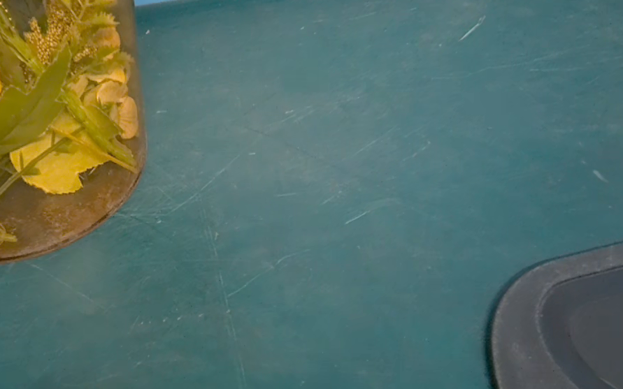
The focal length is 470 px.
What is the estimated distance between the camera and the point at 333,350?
0.181 m

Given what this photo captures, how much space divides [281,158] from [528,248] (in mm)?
112

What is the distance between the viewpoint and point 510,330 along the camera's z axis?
0.651 feet

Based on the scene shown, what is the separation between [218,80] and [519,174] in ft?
0.532

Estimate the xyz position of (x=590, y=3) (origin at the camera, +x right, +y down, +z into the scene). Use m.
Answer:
(0.172, -0.115, 0.373)

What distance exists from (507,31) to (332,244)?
204 millimetres

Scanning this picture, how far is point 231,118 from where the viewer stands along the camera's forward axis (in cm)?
26.0

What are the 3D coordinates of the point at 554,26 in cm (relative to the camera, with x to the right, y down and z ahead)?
(14.3, -9.7, 34.9)

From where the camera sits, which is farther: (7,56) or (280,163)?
(280,163)

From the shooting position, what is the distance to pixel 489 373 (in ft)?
0.612

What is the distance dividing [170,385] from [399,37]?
0.820ft

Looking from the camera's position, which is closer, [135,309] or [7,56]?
[7,56]

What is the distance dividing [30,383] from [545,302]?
199 mm

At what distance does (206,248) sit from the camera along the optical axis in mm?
202

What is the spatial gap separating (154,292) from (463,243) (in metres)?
0.133

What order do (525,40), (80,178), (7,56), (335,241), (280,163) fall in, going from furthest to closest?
(525,40) > (280,163) > (335,241) > (80,178) > (7,56)

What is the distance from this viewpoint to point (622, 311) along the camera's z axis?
212 mm

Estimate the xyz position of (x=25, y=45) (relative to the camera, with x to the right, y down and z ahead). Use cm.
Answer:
(-9.9, -4.9, 14.7)

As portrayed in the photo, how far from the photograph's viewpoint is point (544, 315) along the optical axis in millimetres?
205

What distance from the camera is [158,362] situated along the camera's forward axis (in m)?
0.165

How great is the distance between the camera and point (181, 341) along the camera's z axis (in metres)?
0.172

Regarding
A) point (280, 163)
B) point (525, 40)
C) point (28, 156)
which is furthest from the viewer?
point (525, 40)
